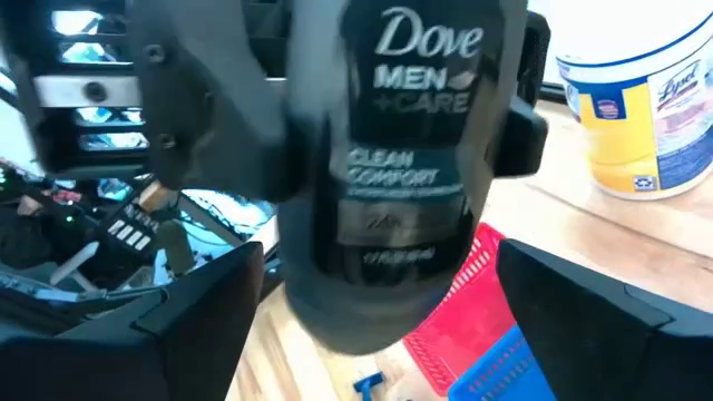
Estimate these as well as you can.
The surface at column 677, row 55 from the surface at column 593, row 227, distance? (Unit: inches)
7 inches

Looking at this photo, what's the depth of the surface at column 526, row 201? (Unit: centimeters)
46 centimeters

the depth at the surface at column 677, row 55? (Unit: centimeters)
26 centimeters

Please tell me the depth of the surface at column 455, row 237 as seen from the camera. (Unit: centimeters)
7 centimeters

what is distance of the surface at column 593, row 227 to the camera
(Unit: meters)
0.39 meters

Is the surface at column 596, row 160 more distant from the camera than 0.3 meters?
Yes

